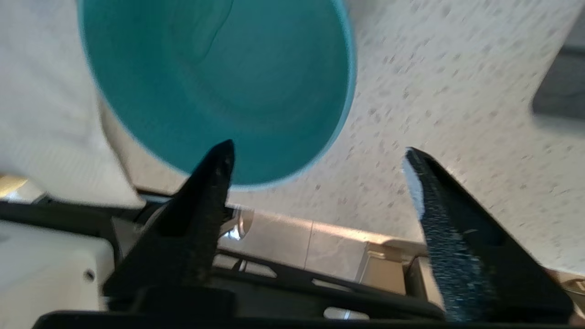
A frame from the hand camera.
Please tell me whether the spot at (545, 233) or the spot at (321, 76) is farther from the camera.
spot at (545, 233)
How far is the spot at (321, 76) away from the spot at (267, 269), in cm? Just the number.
17.7
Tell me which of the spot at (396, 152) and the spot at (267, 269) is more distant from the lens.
spot at (267, 269)
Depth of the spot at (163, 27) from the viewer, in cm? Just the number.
16.3
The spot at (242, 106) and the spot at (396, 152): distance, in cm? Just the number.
10.1
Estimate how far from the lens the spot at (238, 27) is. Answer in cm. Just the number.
16.4
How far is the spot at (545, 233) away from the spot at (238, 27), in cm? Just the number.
23.6
